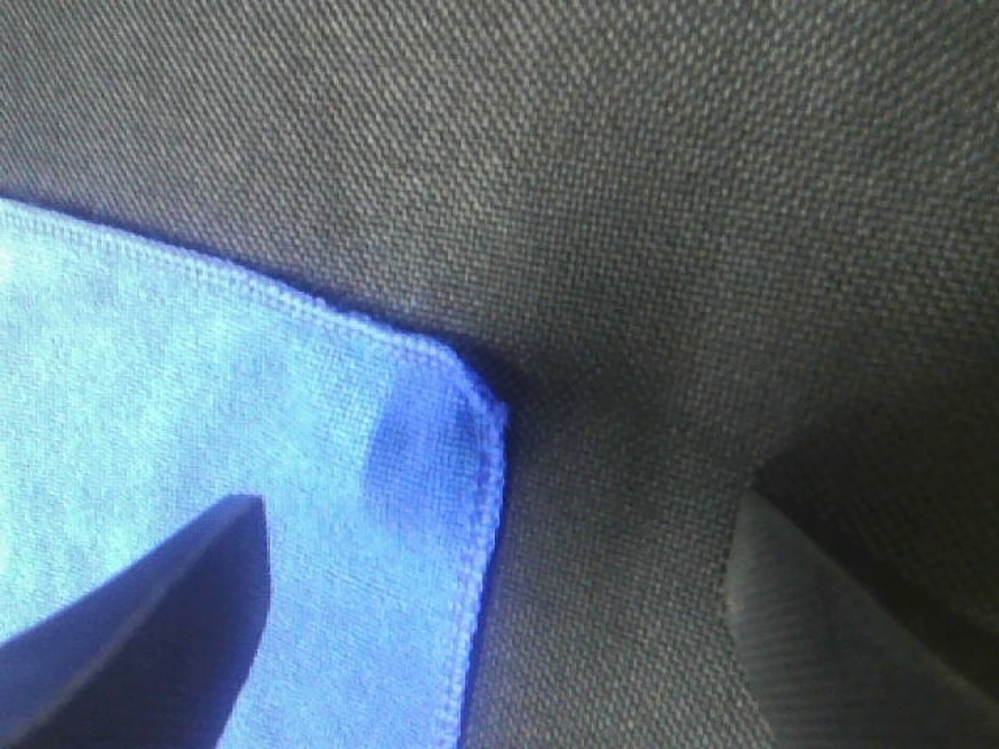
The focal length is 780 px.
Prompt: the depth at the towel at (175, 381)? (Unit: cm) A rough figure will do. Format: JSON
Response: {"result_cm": 16}

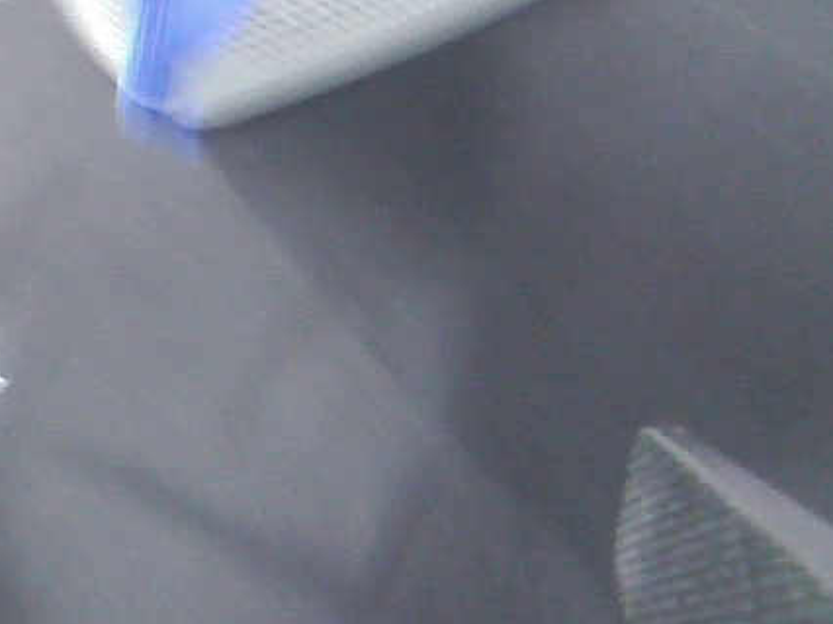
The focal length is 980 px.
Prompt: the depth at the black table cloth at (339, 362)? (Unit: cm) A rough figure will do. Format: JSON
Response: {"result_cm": 43}

